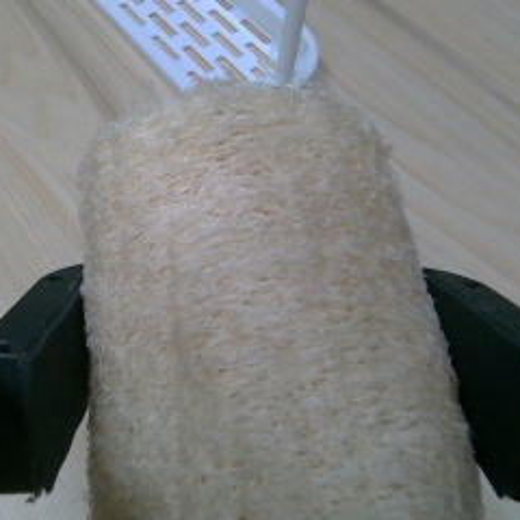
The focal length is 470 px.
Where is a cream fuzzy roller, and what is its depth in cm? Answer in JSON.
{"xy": [276, 412], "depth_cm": 6.2}
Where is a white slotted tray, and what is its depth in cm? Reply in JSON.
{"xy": [202, 37], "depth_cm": 23.9}
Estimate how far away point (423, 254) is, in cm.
18.7
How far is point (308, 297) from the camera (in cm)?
6.7
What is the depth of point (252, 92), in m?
0.080
